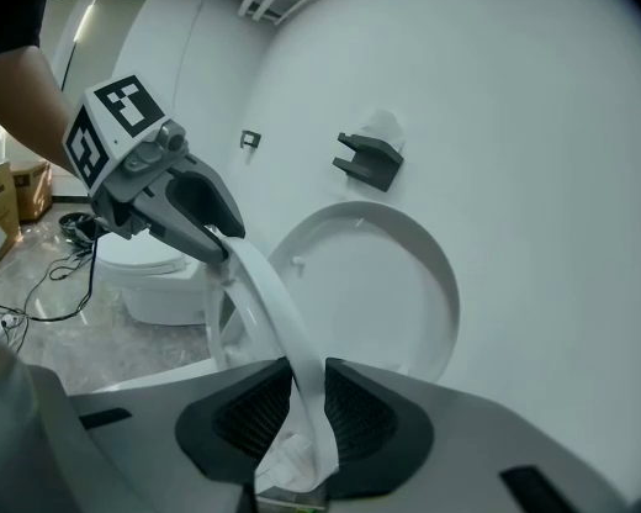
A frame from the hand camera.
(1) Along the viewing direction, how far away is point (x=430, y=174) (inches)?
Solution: 15.1 inches
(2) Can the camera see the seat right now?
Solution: Yes
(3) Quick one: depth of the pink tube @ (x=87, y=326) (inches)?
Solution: Not in this picture
